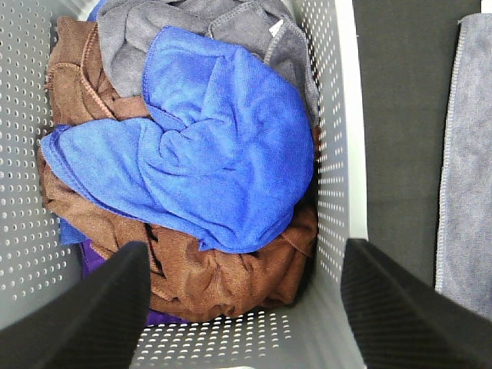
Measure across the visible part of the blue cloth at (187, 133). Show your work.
Actual size: about 17.0 cm
Edge pixels: (150, 222), (225, 43)
Size in pixels = sqrt((225 - 150)^2 + (222 - 43)^2) = 194 px
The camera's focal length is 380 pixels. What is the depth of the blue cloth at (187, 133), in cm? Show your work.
Depth = focal length * actual size / size in pixels = 380 * 17.0 / 194 = 33.3 cm
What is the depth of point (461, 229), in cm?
38.7
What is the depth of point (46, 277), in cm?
32.6
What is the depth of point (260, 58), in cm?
34.6
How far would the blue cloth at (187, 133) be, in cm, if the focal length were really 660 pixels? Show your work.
Depth = focal length * actual size / size in pixels = 660 * 17.0 / 194 = 57.8 cm
